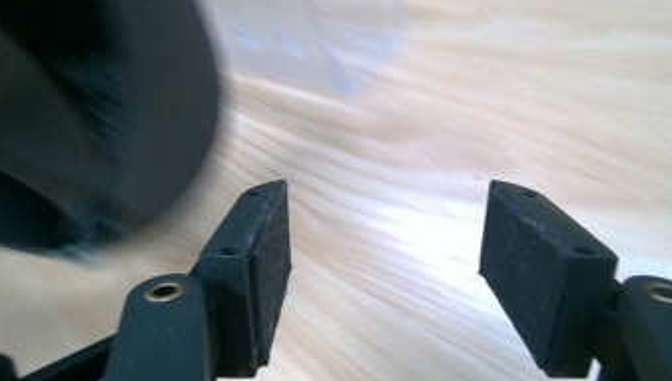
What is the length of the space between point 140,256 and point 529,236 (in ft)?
0.671

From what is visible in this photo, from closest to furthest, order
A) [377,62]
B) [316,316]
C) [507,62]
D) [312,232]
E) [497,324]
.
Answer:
1. [497,324]
2. [316,316]
3. [312,232]
4. [507,62]
5. [377,62]

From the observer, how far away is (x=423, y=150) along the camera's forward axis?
208mm

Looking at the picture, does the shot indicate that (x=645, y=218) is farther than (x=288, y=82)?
No

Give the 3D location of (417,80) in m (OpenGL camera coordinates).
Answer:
(0.046, 0.061, -0.240)

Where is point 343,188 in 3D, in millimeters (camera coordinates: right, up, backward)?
(4, 1, -211)

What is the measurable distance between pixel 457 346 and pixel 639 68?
0.506 ft

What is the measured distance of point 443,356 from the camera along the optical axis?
0.489 ft

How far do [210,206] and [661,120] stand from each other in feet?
0.706

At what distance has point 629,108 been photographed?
0.601 feet

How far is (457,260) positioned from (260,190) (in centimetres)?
9.6

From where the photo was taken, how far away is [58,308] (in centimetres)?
22.8

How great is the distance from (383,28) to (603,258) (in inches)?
9.40

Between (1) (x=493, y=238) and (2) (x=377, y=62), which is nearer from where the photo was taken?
(1) (x=493, y=238)

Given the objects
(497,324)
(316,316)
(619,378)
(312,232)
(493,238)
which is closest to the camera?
(619,378)

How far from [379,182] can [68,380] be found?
155 mm

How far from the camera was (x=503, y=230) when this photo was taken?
0.315 feet

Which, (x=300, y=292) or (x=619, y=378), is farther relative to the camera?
(x=300, y=292)

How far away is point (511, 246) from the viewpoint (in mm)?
91

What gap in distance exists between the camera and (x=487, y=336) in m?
0.148

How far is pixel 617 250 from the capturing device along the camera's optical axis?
0.492ft

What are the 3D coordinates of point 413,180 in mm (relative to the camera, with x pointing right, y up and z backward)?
(36, 5, -199)

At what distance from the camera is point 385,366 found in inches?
6.05
